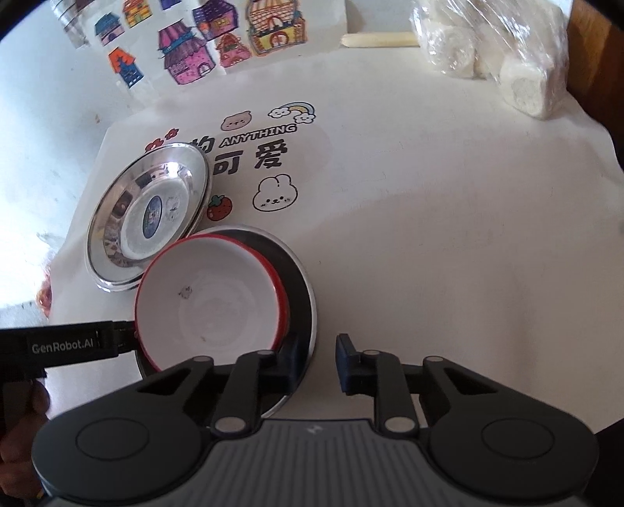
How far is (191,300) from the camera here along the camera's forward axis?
154 millimetres

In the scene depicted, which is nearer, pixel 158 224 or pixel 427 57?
pixel 158 224

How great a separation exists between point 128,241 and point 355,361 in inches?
10.63

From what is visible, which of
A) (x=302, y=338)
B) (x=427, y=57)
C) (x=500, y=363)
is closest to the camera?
(x=302, y=338)

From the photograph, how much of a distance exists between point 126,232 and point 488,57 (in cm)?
46.2

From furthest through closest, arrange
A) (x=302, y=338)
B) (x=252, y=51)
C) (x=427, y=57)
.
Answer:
(x=252, y=51)
(x=427, y=57)
(x=302, y=338)

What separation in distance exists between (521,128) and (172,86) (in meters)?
0.505

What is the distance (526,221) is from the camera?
19.8cm

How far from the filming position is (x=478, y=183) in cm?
22.0

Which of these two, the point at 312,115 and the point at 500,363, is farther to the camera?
the point at 312,115

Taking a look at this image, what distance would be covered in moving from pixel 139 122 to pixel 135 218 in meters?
0.233

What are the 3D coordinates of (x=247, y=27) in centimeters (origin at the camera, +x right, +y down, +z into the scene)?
(-9.8, -34.8, 29.5)

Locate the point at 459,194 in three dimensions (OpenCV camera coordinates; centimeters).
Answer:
(12.3, -6.6, 21.9)

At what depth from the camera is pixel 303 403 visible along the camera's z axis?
7.22 inches

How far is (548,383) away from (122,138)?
612 mm

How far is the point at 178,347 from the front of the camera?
0.146 meters

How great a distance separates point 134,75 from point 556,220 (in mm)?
593

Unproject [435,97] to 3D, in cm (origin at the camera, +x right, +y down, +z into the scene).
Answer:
(13.8, -20.0, 26.9)

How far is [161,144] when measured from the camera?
0.323m

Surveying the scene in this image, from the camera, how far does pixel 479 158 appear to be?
229 mm

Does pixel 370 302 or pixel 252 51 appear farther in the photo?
pixel 252 51

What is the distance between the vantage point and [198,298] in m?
0.154

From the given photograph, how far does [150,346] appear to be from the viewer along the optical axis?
13.7 centimetres
